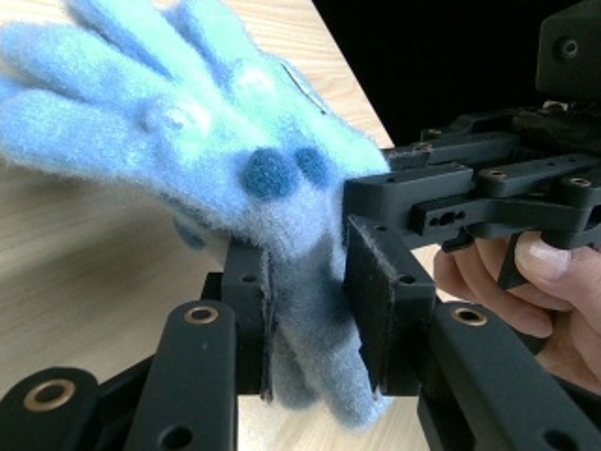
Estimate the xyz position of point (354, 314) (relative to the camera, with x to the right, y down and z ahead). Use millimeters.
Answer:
(12, 20, 90)

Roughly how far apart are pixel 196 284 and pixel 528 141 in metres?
0.143

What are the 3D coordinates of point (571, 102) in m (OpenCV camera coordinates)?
(0.112, -0.051, 0.175)

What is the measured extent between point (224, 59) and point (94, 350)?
8.9 cm

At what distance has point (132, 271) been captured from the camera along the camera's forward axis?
13.6 cm

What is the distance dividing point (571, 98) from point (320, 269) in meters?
0.145

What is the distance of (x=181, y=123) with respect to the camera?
3.17 inches

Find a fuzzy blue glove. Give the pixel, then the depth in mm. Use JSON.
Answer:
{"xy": [186, 141], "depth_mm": 81}

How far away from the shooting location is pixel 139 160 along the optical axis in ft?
0.250

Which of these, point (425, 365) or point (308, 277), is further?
point (308, 277)

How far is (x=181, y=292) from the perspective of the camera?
5.85 inches

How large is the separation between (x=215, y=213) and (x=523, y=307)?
0.151m

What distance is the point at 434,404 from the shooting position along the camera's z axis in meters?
0.068

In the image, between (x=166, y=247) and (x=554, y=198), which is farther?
(x=166, y=247)

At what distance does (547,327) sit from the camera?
0.179 meters

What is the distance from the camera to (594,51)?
156 mm

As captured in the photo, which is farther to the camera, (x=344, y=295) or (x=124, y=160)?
(x=344, y=295)

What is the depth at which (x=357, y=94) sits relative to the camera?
42.5 cm
